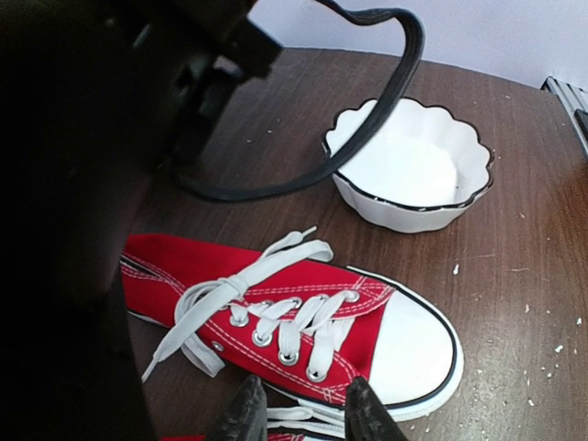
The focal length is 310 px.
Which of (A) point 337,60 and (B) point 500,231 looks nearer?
(B) point 500,231

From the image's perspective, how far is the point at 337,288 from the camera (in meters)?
0.175

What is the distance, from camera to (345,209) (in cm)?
25.1

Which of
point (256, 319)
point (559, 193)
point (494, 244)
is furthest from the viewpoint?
point (559, 193)

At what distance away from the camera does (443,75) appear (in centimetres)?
37.8

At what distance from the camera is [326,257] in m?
0.212

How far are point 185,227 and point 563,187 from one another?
37.7 cm

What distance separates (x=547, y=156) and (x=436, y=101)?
0.495 ft

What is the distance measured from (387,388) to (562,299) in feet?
0.561

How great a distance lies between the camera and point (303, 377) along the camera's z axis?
13.8cm

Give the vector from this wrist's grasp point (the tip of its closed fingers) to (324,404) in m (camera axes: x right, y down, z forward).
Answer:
(0.010, 0.035, 0.046)

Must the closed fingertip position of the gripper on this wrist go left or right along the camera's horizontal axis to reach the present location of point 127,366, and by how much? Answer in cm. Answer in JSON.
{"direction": "left", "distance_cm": 2.8}

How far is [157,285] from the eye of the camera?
6.33 inches

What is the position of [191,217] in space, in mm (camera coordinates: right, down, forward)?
(-98, -11, 264)

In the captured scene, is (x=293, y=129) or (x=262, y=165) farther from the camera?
(x=293, y=129)

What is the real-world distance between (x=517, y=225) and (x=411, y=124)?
13.5 centimetres

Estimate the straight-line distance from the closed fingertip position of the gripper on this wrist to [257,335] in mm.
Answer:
57

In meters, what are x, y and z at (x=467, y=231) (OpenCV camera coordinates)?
(0.133, 0.001, 0.226)

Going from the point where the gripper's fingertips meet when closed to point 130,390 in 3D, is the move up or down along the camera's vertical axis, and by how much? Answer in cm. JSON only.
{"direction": "up", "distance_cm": 3.0}

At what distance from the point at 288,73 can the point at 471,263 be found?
0.354 meters

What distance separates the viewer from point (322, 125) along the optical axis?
0.324 m

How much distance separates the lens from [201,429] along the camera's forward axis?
161 millimetres

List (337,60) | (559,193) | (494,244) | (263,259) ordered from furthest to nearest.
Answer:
(337,60)
(559,193)
(494,244)
(263,259)

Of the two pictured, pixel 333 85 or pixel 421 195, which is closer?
pixel 421 195

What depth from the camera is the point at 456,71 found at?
1.273 ft

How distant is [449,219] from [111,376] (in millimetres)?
225

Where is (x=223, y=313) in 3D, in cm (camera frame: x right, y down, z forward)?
(-4.0, 4.3, 15.2)
